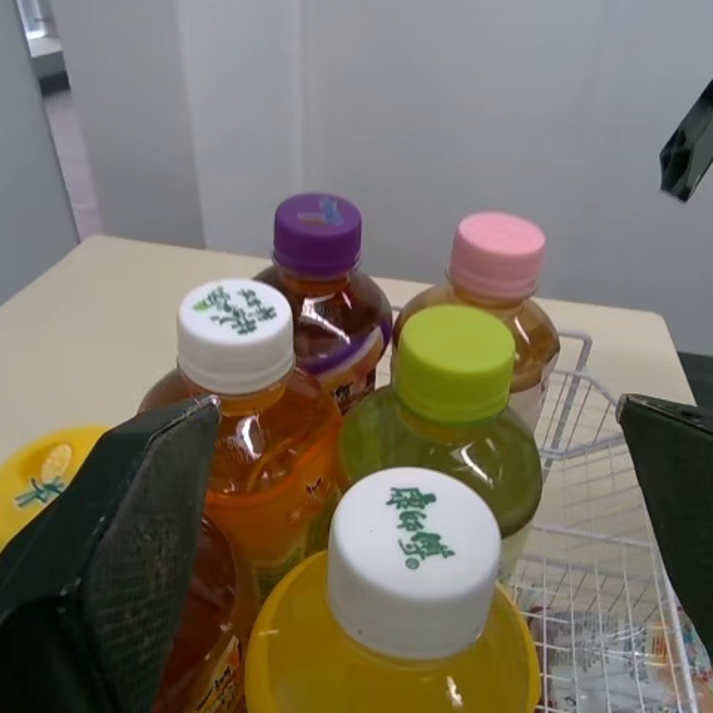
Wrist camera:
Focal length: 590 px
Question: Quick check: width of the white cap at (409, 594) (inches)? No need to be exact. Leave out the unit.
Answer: 1

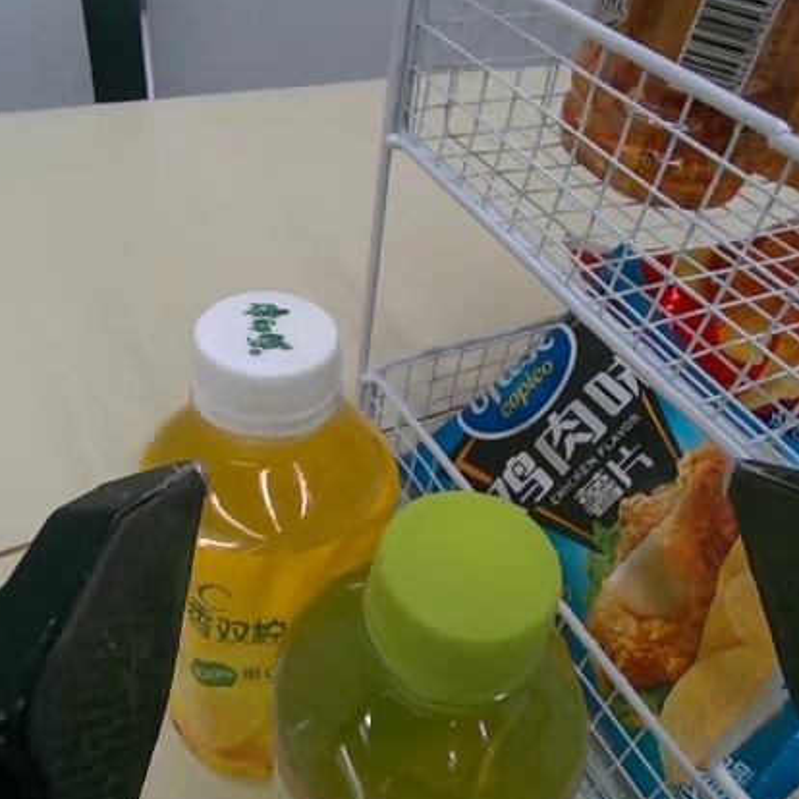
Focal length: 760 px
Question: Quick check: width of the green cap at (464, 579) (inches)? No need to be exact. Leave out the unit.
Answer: 1

